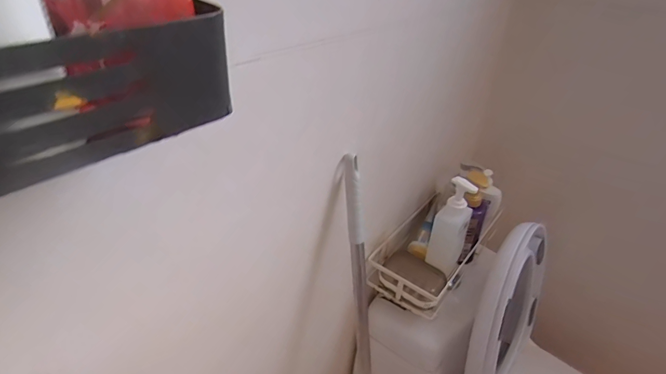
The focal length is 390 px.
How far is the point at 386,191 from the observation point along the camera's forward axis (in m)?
0.895

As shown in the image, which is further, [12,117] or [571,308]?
[571,308]

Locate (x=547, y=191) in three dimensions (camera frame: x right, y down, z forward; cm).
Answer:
(44.8, 1.0, 79.4)

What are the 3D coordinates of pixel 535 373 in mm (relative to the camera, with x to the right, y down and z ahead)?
(504, 463, 947)

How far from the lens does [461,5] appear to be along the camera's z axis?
0.649m

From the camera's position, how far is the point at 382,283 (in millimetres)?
751

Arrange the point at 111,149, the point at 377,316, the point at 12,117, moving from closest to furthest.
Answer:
the point at 12,117 < the point at 111,149 < the point at 377,316

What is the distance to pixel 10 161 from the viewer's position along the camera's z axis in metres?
0.151

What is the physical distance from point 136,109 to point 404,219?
748mm

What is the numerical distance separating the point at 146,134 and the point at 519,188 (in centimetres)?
80.6

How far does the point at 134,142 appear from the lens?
0.611 feet

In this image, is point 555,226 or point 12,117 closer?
point 12,117

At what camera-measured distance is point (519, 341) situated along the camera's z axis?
0.920 m

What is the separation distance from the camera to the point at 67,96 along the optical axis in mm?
154

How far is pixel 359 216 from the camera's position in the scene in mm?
563

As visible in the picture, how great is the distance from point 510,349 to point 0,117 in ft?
3.413

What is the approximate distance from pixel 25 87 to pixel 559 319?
3.432 ft

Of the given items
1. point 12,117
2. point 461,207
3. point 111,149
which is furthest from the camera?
point 461,207

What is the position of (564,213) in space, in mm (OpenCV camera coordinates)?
(493, 57, 811)

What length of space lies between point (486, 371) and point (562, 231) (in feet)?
1.125

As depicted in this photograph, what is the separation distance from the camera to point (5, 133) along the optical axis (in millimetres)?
145

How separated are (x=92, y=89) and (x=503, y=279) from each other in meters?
0.818

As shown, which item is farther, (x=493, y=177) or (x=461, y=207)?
(x=493, y=177)
